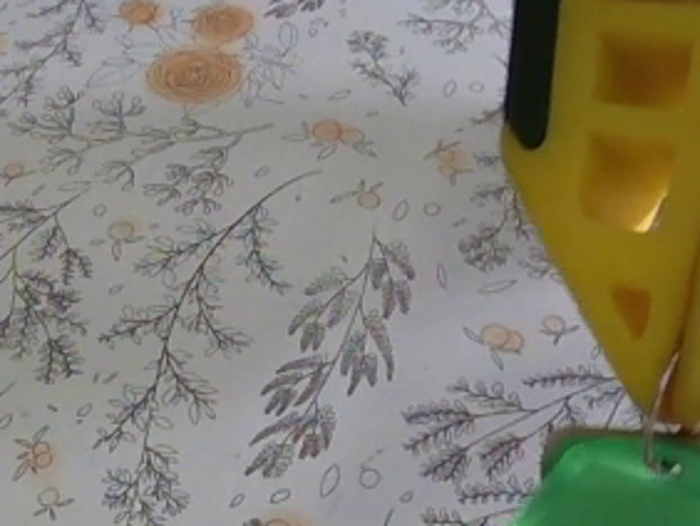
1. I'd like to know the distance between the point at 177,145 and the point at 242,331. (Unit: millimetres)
98 millimetres
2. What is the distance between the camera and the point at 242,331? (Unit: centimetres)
30.8 centimetres
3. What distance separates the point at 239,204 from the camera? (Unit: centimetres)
35.0 centimetres
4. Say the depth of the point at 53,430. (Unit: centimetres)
27.5 centimetres
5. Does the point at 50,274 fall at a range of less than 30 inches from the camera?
yes
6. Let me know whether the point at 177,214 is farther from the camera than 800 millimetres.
no
